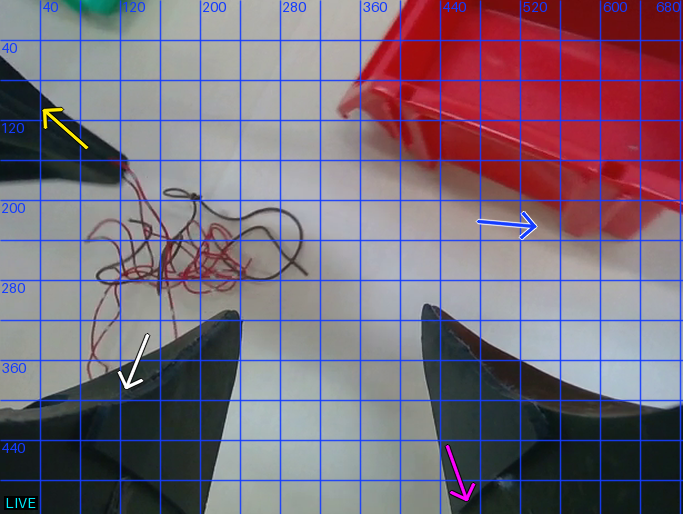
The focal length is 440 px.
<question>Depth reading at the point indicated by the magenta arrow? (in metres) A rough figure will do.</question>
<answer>0.09 m.</answer>
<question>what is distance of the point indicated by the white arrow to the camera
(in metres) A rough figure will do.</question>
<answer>0.08 m.</answer>
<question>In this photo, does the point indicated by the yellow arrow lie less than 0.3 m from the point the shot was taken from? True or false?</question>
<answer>True.</answer>
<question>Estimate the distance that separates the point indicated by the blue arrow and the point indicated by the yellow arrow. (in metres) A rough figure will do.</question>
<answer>0.24 m.</answer>
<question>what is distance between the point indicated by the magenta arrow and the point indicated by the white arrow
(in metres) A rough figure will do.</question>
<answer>0.07 m.</answer>
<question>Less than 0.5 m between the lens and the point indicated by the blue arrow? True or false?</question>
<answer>True.</answer>
